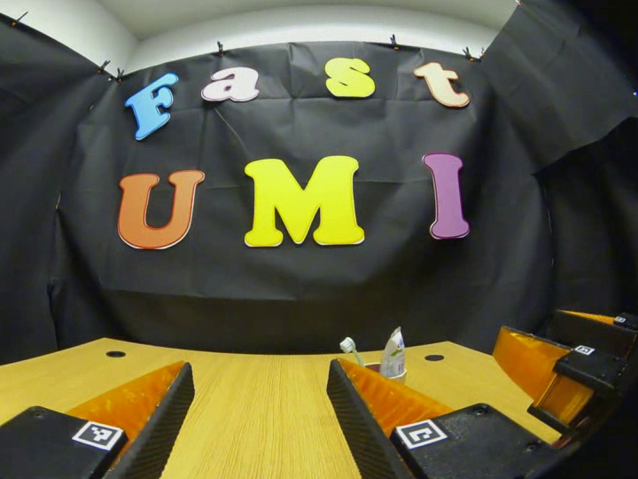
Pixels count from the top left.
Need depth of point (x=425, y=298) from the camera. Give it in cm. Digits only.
59
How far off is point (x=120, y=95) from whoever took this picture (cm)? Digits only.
60
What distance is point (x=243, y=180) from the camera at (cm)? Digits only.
58
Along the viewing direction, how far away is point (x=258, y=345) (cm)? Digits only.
55
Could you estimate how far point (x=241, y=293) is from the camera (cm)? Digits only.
55
